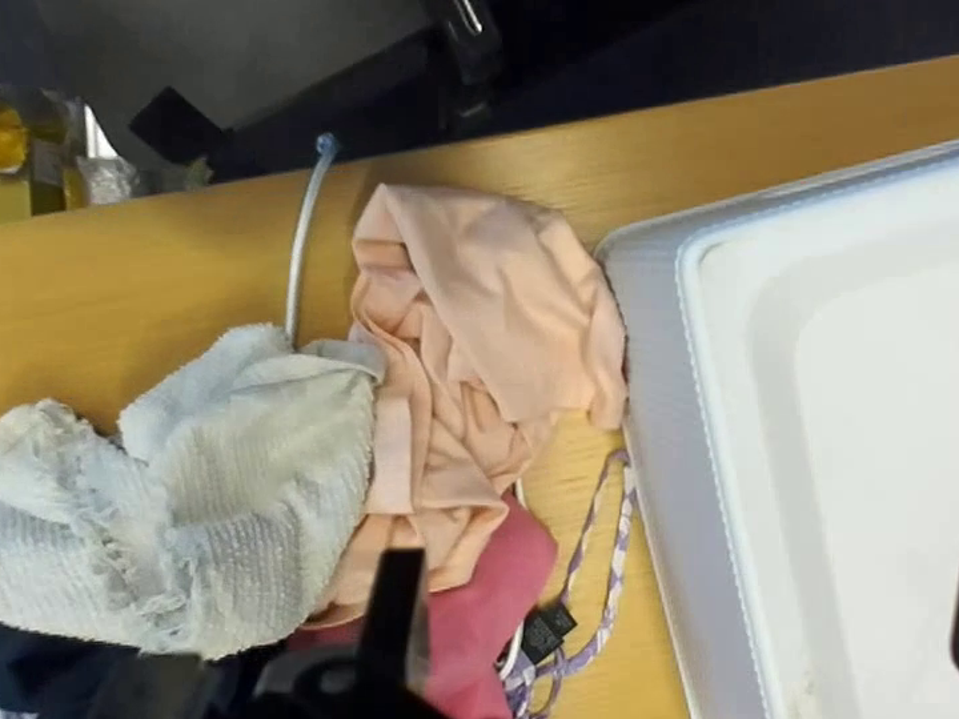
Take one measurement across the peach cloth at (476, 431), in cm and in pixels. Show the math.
Physical size ≈ 21.2 cm
Opposite edges: (459, 585), (503, 198)
Size in the image = √((503 − 459)² + (585 − 198)²) = 389 px
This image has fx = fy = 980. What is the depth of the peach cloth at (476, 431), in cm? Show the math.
Depth = focal length × physical size ÷ size in the image = 980 × 21.2 ÷ 389 = 53.4 cm
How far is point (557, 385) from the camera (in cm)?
54.7
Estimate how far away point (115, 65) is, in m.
0.425
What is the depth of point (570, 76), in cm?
122.6
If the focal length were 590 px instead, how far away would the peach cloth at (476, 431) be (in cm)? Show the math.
Depth = focal length × physical size ÷ size in the image = 590 × 21.2 ÷ 389 = 32.2 cm
